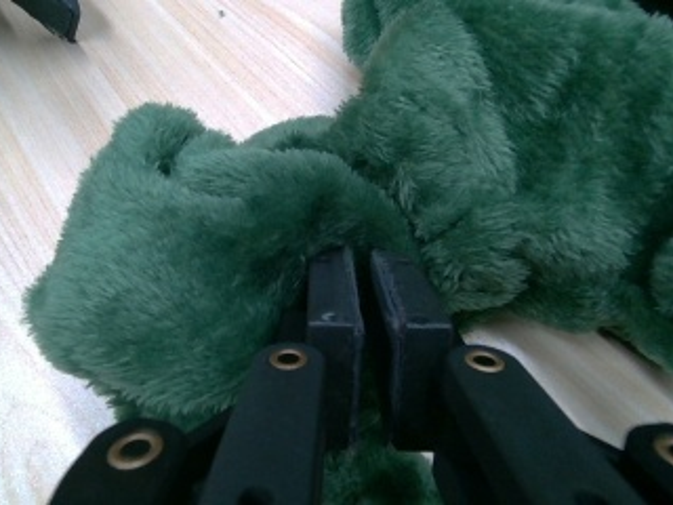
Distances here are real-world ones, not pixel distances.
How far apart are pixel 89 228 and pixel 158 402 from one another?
3.4 cm

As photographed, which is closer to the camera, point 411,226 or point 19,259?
point 411,226

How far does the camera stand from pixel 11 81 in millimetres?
185

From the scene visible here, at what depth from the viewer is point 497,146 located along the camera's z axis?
0.092 m

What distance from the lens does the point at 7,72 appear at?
0.188 meters

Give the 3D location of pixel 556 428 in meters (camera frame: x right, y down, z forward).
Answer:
(0.026, 0.021, 0.055)

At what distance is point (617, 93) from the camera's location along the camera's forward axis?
10.0 centimetres

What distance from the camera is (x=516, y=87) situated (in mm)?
90

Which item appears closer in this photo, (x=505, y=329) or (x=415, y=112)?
(x=415, y=112)

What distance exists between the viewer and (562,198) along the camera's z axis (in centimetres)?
9.5

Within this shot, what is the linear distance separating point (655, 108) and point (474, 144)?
40mm

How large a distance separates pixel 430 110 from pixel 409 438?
0.061 meters

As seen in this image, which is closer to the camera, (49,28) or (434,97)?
(434,97)

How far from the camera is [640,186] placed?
0.101 metres

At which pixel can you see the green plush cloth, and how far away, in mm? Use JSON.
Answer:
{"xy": [518, 158], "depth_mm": 93}

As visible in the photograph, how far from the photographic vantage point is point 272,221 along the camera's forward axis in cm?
8.4

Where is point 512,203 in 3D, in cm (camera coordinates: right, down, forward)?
(3.4, -1.0, 9.2)

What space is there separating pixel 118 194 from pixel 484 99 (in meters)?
0.072
